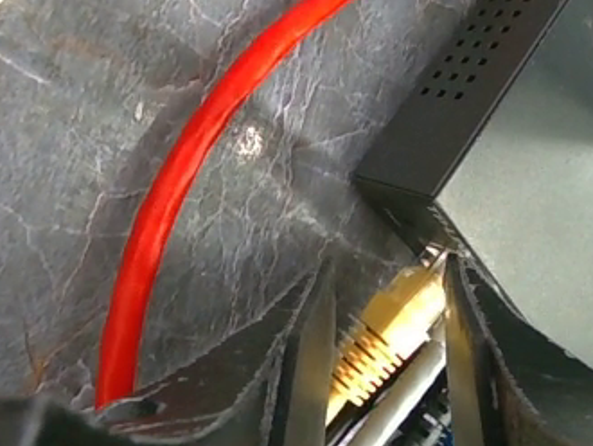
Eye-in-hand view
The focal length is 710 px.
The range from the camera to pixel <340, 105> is 149 mm.
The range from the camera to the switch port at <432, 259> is 158 mm.
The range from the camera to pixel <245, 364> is 91 mm.
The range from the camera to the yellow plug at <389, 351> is 152 mm.
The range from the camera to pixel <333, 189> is 152 mm.
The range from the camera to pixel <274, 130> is 139 mm.
